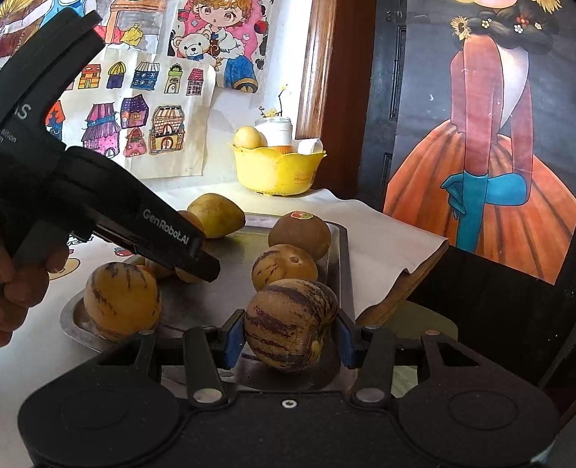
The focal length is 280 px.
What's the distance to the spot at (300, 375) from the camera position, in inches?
5.2

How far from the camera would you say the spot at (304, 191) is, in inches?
23.4

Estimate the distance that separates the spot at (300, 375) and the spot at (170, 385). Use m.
0.067

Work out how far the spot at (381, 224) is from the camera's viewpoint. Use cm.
47.3

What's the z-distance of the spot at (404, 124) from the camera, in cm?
69.6

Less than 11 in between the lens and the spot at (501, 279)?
No.

